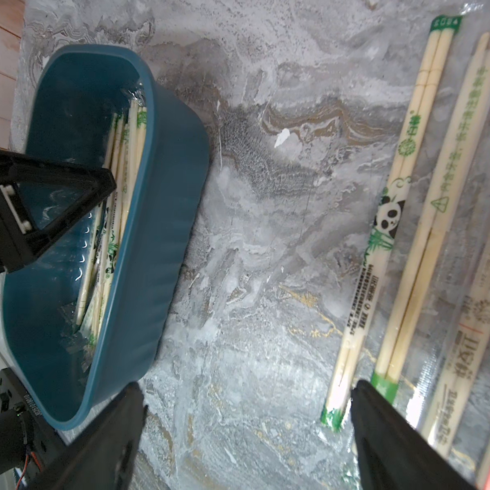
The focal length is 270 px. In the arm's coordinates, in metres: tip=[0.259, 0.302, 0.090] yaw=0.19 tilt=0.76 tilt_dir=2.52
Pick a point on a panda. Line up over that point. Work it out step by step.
Panda: at (389, 211)
Where the gripper would land: (323, 342)
Error right in the picture ≈ 0.036 m
Error up in the picture ≈ 0.067 m
Picture right, in the arm's axes = (cos(yaw), sin(yaw)) = (cos(0.19), sin(0.19)) = (0.982, 0.189)
Picture up, in the arm's axes = (-sin(yaw), cos(yaw)) = (-0.189, 0.982)
Move = error right × picture right + error up × picture up = 0.036 × (0.982, 0.189) + 0.067 × (-0.189, 0.982) = (0.023, 0.073) m
New position = tip + move = (0.259, 0.302) + (0.023, 0.073) = (0.282, 0.375) m
Distance to move = √(0.023² + 0.073²) = 0.077 m
Already lined up (within 0.02 m)? 0.077 ≥ 0.02, so no
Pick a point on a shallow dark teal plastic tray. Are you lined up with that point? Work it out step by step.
Shallow dark teal plastic tray: at (90, 75)
Where the gripper would land: (323, 342)
Error right in the picture ≈ -0.174 m
Error up in the picture ≈ 0.183 m
Picture right, in the arm's axes = (cos(yaw), sin(yaw)) = (cos(0.19), sin(0.19)) = (0.982, 0.189)
Picture up, in the arm's axes = (-sin(yaw), cos(yaw)) = (-0.189, 0.982)
Move = error right × picture right + error up × picture up = -0.174 × (0.982, 0.189) + 0.183 × (-0.189, 0.982) = (-0.205, 0.147) m
New position = tip + move = (0.259, 0.302) + (-0.205, 0.147) = (0.054, 0.449) m
Distance to move = √((-0.205)² + 0.147²) = 0.252 m
Lined up (within 0.02 m)? 0.252 ≥ 0.02, so no
